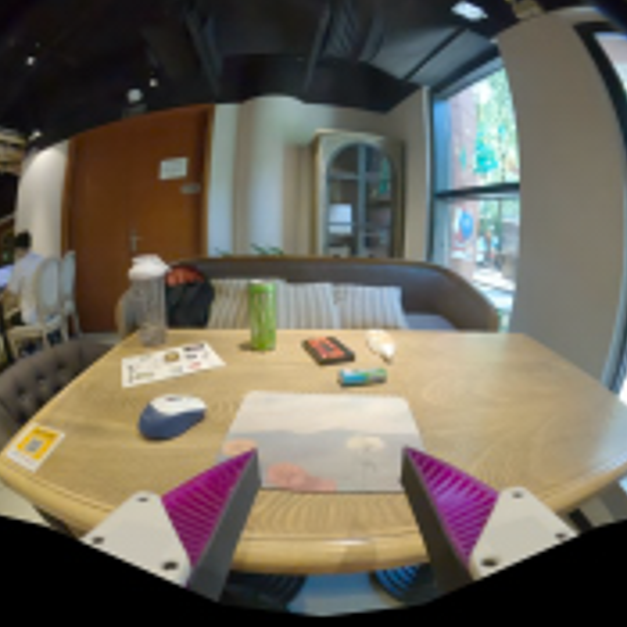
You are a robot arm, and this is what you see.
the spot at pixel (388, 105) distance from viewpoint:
9.3 ft.
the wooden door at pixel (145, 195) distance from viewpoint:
9.5 ft.
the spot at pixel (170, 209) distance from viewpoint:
9.8 ft.
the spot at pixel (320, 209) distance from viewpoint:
8.9 ft.
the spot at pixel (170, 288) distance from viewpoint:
5.3 ft.
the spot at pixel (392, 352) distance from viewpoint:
2.1 ft.
